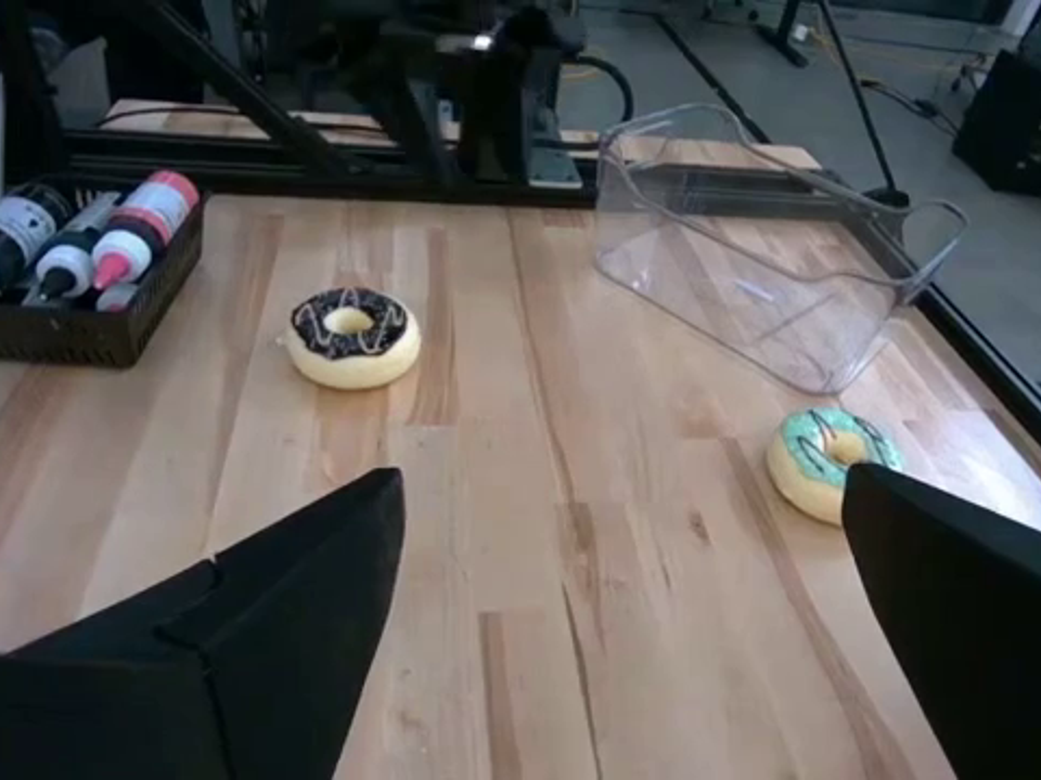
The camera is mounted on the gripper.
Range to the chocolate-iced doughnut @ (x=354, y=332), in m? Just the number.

0.45

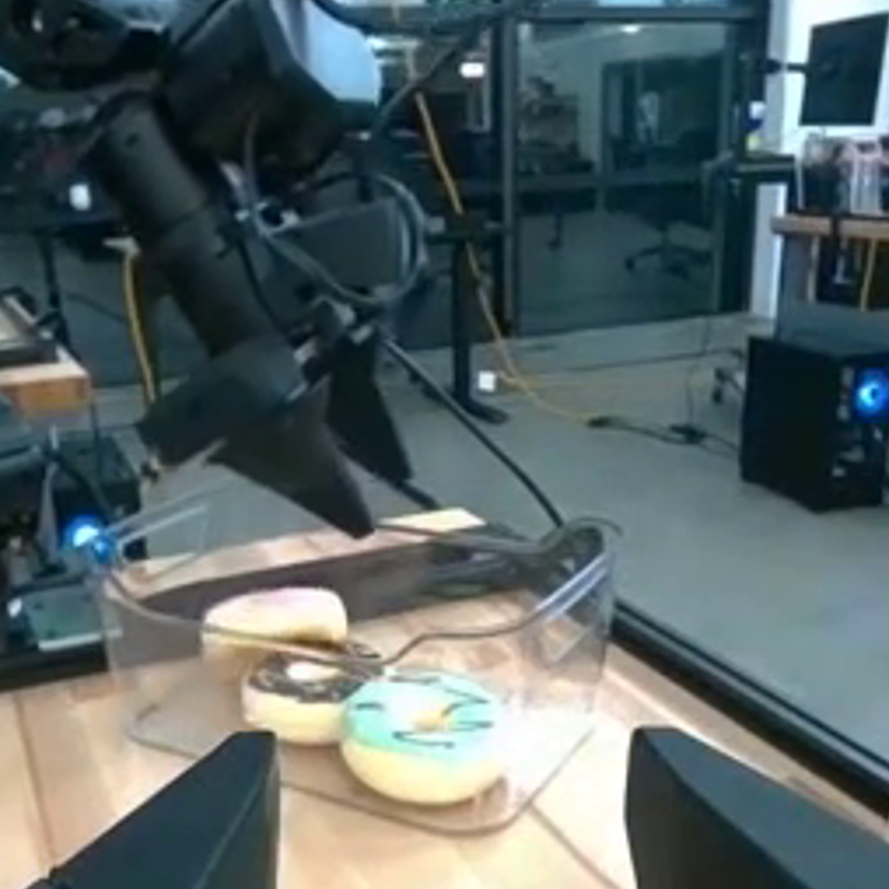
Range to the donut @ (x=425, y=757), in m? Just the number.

0.53

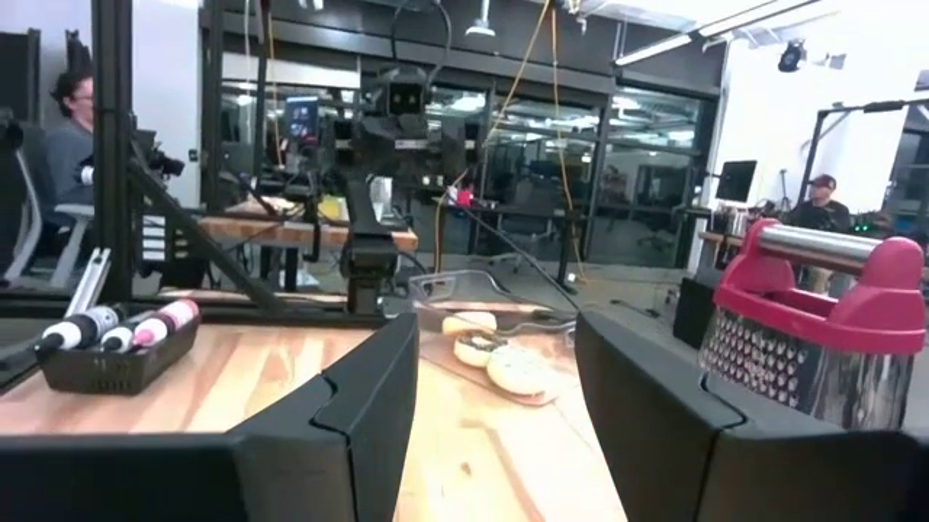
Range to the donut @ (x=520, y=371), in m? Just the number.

0.59

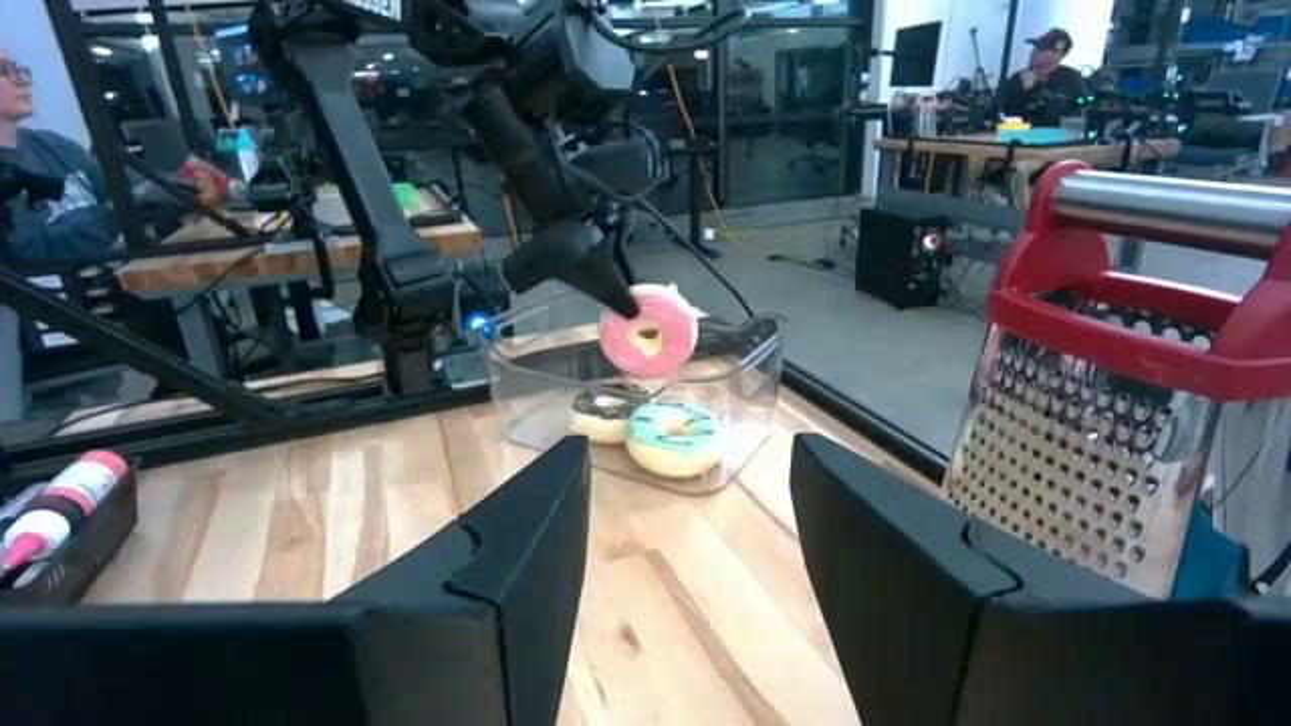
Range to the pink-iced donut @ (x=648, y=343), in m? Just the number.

0.55

